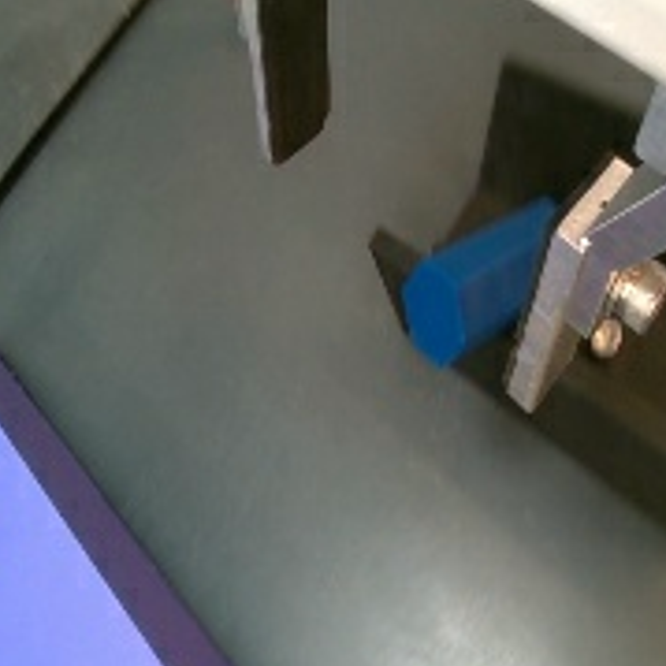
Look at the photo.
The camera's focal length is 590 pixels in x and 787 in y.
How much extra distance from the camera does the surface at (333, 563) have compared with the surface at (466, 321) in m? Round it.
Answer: 0.07 metres
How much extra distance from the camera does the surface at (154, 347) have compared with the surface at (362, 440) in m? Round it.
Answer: 0.06 metres
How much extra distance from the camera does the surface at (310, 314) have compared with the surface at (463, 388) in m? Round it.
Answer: 0.04 metres
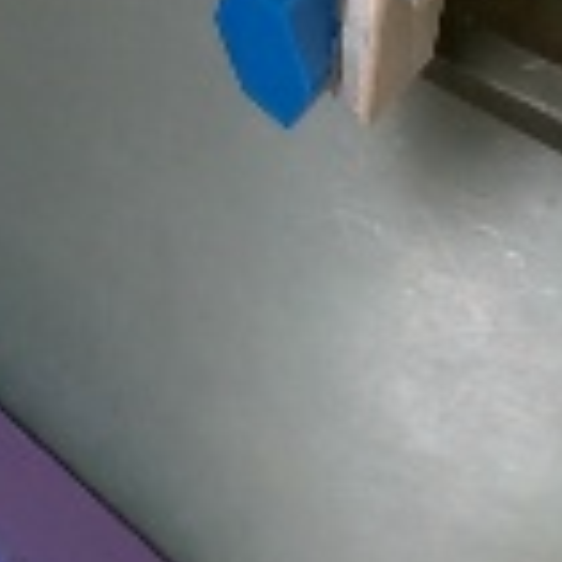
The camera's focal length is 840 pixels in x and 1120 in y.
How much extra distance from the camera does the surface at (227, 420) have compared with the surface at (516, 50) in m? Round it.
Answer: 0.08 metres
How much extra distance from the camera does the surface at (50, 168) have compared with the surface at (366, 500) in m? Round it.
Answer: 0.04 metres
